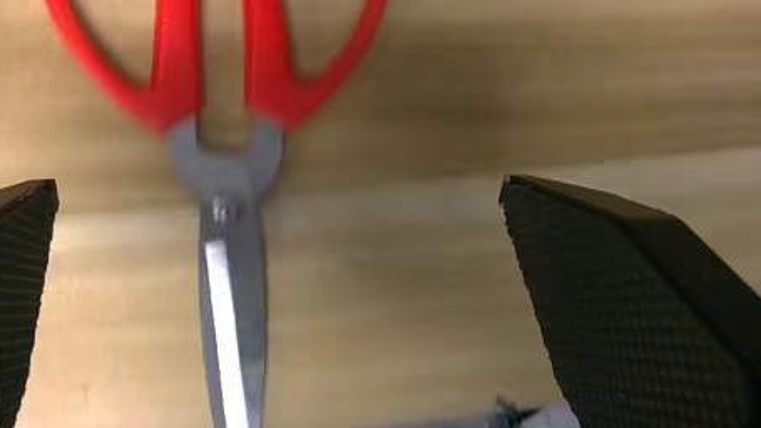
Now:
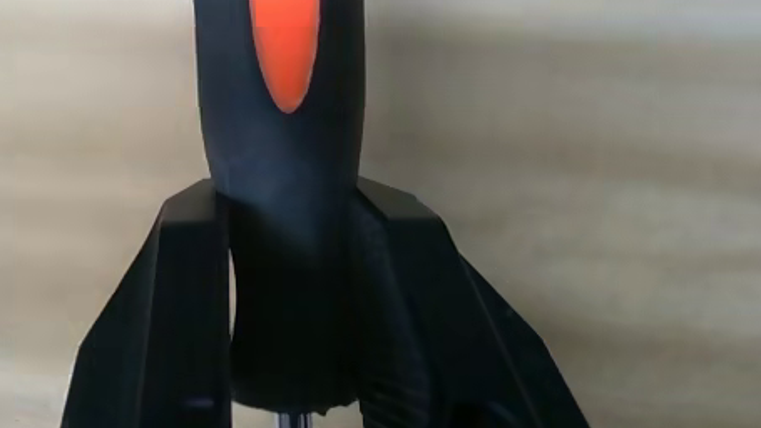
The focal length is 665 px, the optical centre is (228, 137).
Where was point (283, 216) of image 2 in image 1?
moved
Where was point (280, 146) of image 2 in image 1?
moved
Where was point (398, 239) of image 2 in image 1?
on the gripper
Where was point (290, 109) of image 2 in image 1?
moved
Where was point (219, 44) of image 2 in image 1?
moved
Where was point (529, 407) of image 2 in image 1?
on the gripper
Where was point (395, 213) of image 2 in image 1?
on the gripper
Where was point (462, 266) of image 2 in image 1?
on the gripper
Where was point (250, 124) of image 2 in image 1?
moved
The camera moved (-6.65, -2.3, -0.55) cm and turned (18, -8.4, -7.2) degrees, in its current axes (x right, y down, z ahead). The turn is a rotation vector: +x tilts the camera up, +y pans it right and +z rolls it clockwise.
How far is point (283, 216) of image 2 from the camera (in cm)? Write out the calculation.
Match in image 1: it moved, so can't triangulate
Depth ≈ 8.5 cm
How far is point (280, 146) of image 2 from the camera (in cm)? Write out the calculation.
Match in image 1: it moved, so can't triangulate
Depth ≈ 8.5 cm
